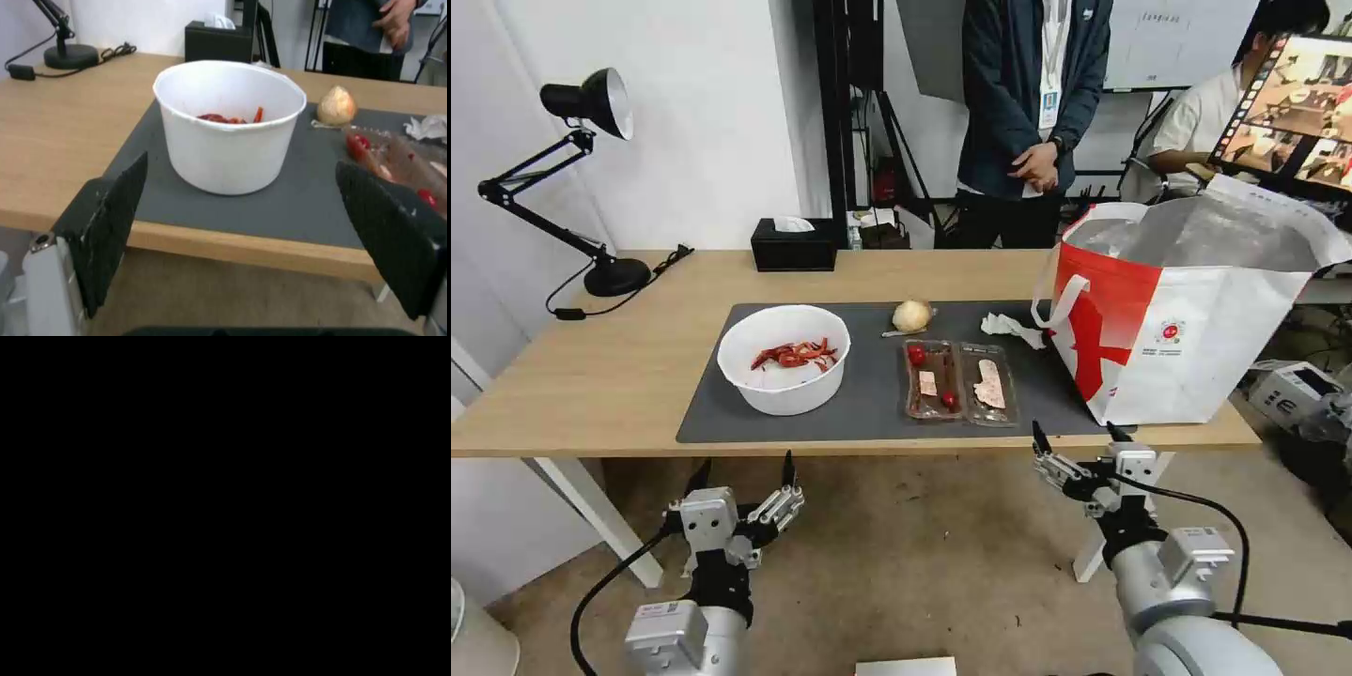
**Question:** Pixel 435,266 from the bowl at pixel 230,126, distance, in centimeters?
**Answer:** ~22.0 centimetres

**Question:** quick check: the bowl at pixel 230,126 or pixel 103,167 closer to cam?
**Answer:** The bowl at pixel 230,126

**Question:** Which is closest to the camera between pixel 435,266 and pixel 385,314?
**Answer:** Pixel 435,266

